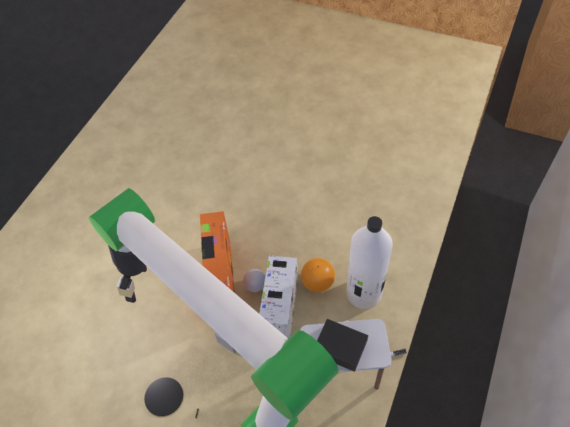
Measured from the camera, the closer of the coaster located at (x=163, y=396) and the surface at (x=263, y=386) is the surface at (x=263, y=386).
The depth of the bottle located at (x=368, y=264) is 1.26 meters.
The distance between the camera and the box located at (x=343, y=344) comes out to 1.19 meters.
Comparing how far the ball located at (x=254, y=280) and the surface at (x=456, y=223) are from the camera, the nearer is the ball located at (x=254, y=280).
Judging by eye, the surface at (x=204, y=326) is 1.43 meters from the camera.
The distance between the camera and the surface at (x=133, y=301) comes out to 1.26 meters.
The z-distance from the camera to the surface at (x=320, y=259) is 1.44 meters.
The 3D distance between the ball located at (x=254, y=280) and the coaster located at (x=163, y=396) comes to 0.33 meters.
